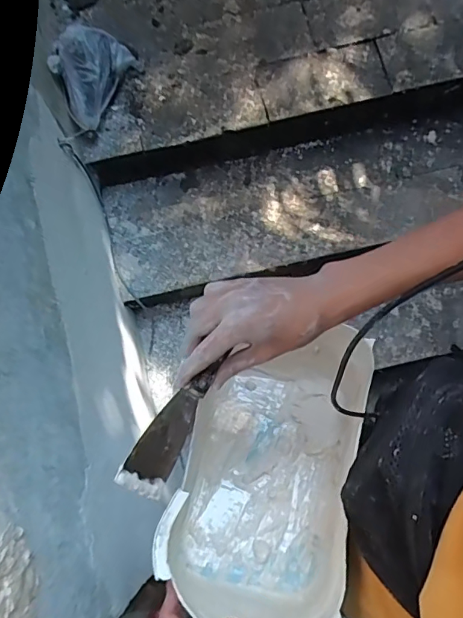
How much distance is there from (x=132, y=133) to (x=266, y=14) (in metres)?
0.47

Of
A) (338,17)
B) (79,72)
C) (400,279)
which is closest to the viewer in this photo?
(400,279)

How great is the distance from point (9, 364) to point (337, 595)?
0.39 meters

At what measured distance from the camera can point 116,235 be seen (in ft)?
3.95

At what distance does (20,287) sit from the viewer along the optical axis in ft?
1.90

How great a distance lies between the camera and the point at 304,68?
1.15 meters

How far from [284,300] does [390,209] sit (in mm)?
907

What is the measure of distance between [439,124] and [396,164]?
0.16m

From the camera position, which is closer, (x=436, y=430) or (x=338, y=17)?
(x=436, y=430)

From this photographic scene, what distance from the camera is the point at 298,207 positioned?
1.21 meters

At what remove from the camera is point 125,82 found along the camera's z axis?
45.98 inches

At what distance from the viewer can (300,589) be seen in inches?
21.95

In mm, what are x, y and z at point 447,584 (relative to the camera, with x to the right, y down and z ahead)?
(135, 172, 301)

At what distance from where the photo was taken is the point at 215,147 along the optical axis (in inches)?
48.44

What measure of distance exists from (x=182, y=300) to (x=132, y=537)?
0.66 m

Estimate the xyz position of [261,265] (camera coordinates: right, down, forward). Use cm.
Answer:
(7.4, -10.5, 117.6)

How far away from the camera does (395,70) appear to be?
1159 mm

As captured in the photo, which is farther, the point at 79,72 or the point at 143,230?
the point at 143,230

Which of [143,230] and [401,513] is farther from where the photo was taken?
[143,230]

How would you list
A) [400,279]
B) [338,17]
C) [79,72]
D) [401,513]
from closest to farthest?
[401,513]
[400,279]
[79,72]
[338,17]

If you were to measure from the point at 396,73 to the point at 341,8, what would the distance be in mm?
220

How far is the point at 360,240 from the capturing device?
3.895 feet

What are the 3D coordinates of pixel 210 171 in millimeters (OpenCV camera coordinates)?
(-55, -354, 1239)
